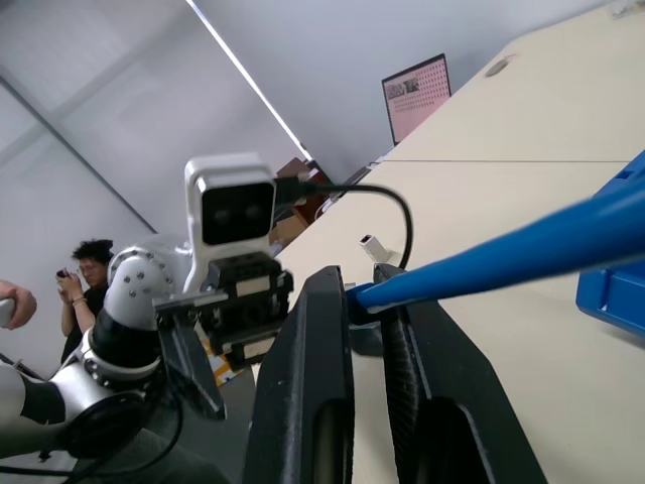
[request] How far away from the viewer does point (136,245) sit? Tell me briefly.
[reply] Depth: 30 cm.
[request] How far does the camera sit from point (184,331)? Tell me briefly.
[reply] It's 20 cm away.
[request] Estimate depth: point (246,201). Tell me briefly.
[reply] 22 cm.
[request] Find the distance between point (76,394) and the camera. Tell me briefly.
[reply] Looks like 31 cm.
[request] whats closer to the camera point (448,88) or point (145,413)
Tell me briefly.
[reply] Point (145,413) is the nearer one.
[request] How far does point (30,412) lie from the point of view of this shot? Tell me briefly.
[reply] About 28 cm.
